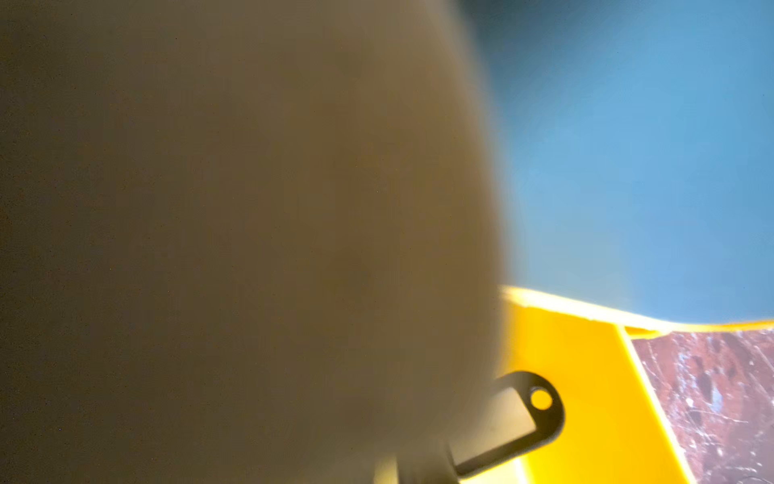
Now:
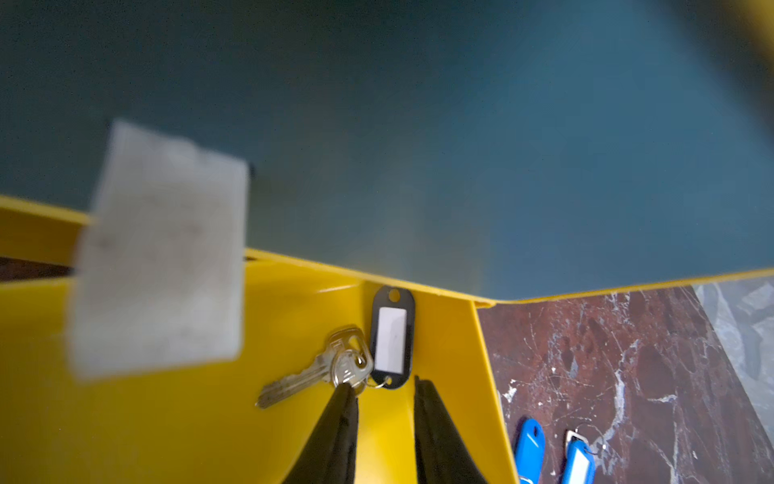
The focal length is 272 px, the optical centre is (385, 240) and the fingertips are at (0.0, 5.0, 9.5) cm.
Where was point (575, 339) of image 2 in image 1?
[710, 358]
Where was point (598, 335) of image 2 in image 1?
[738, 352]
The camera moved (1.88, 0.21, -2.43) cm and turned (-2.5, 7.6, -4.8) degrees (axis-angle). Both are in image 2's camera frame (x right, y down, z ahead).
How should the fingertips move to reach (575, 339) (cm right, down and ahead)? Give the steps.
Match in image 1: (710, 358)
Lens distortion: small
With the camera's turn undone = (710, 358) rotated by (2.5, -7.6, 4.8) degrees = (621, 352)
Parallax in x = 621 − 575 = 46 px
Pixels from centre = 621 − 385 = 236 px
Depth = (focal length × move right − pixels from centre × move ahead) ÷ parallax = (272 × 1.88 − 236 × (-2.43)) ÷ 46 = (511.36 − (-573.48)) ÷ 46 = 1084.84 ÷ 46 = 23.6 cm
Right of the camera ≈ 16.6 cm
Down from the camera ≈ 8.0 cm
From the fingertips = (right, down, depth) − fingertips = (16.6, 8.0, 23.6) − (0.0, 5.0, 9.5) = (16.6, 3.0, 14.1) cm
Would the fingertips close on that exact spot? no
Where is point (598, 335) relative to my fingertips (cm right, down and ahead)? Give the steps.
Match in image 1: (738, 352)
Lens distortion: small
With the camera's turn undone = (738, 352) rotated by (2.5, -7.6, 4.8) degrees = (642, 347)
Parallax in x = 642 − 598 = 44 px
Pixels from centre = 642 − 385 = 257 px
Depth = (focal length × move right − pixels from centre × move ahead) ÷ parallax = (272 × 1.88 − 257 × (-2.43)) ÷ 44 = (511.36 − (-624.51)) ÷ 44 = 1135.87 ÷ 44 = 25.8 cm
Right of the camera ≈ 20.3 cm
Down from the camera ≈ 8.5 cm
From the fingertips = (right, down, depth) − fingertips = (20.3, 8.5, 25.8) − (0.0, 5.0, 9.5) = (20.3, 3.5, 16.3) cm
Would the fingertips close on that exact spot? no
